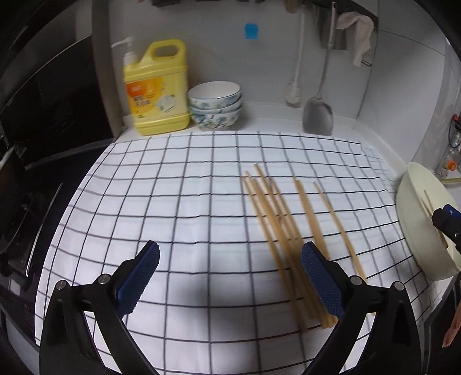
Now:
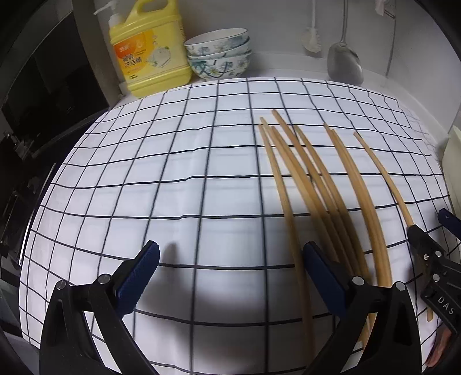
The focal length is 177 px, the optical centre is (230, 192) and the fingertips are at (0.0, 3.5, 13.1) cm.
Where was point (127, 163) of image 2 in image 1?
[144, 199]
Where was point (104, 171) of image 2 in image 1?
[123, 202]
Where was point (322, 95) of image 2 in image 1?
[295, 148]
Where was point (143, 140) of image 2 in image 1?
[155, 180]
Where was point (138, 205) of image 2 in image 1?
[161, 234]
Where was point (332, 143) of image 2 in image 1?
[297, 191]
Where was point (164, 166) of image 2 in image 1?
[177, 206]
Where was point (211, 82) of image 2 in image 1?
[208, 132]
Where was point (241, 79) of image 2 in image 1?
[231, 132]
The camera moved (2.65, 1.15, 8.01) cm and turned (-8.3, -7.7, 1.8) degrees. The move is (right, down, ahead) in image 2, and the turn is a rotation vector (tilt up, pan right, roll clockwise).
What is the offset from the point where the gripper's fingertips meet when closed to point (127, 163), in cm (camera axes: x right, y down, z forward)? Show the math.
In image 1: (144, 199)
Lens distortion: too large to triangulate
Estimated depth ~ 18.4 cm
Right of the camera ~ -12.4 cm
Down from the camera ~ -3.4 cm
From the fingertips = (right, down, depth) - fingertips = (-12.4, -3.4, 18.4) - (0.0, 3.5, 13.1) = (-12.4, -6.9, 5.3) cm
Between the fingers? no
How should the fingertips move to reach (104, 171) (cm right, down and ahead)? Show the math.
In image 1: (123, 202)
Lens distortion: too large to triangulate
Estimated depth ~ 18.3 cm
Right of the camera ~ -16.2 cm
Down from the camera ~ -2.8 cm
From the fingertips = (right, down, depth) - fingertips = (-16.2, -2.8, 18.3) - (0.0, 3.5, 13.1) = (-16.2, -6.3, 5.2) cm
Between the fingers? no
